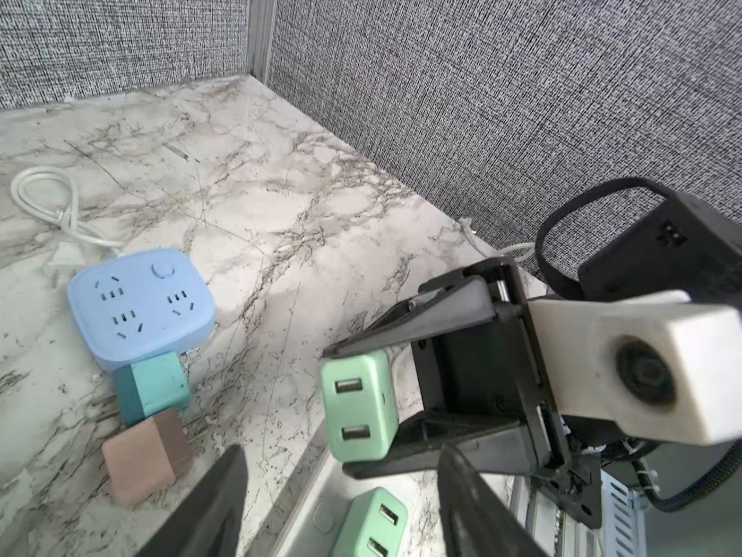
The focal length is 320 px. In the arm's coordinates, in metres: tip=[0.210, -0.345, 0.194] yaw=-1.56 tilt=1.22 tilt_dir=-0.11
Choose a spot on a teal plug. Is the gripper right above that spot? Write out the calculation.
Teal plug: at (356, 380)
Spot straight below the gripper: (255, 538)
Gap right in the picture ≈ 0.015 m
Gap up in the picture ≈ 0.037 m
Picture right, in the arm's axes = (cos(yaw), sin(yaw)) = (cos(-1.56), sin(-1.56)) = (0.011, -1.000)
Picture up, in the arm's axes = (-sin(yaw), cos(yaw)) = (1.000, 0.011)
Move = gap right × picture right + gap up × picture up = 0.015 × (0.011, -1.000) + 0.037 × (1.000, 0.011) = (0.037, -0.015) m
New position = tip + move = (0.210, -0.345) + (0.037, -0.015) = (0.247, -0.360) m
Distance to move = √(0.037² + (-0.015)²) = 0.040 m
Lined up (within 0.02 m)? 0.040 ≥ 0.02, so no
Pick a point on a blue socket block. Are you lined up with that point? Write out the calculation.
Blue socket block: at (151, 382)
Spot straight below the gripper: (255, 538)
Gap right in the picture ≈ -0.096 m
Gap up in the picture ≈ 0.084 m
Picture right, in the arm's axes = (cos(yaw), sin(yaw)) = (cos(-1.56), sin(-1.56)) = (0.011, -1.000)
Picture up, in the arm's axes = (-sin(yaw), cos(yaw)) = (1.000, 0.011)
Move = gap right × picture right + gap up × picture up = -0.096 × (0.011, -1.000) + 0.084 × (1.000, 0.011) = (0.083, 0.097) m
New position = tip + move = (0.210, -0.345) + (0.083, 0.097) = (0.293, -0.248) m
Distance to move = √(0.083² + 0.097²) = 0.128 m
Lined up (within 0.02 m)? 0.128 ≥ 0.02, so no
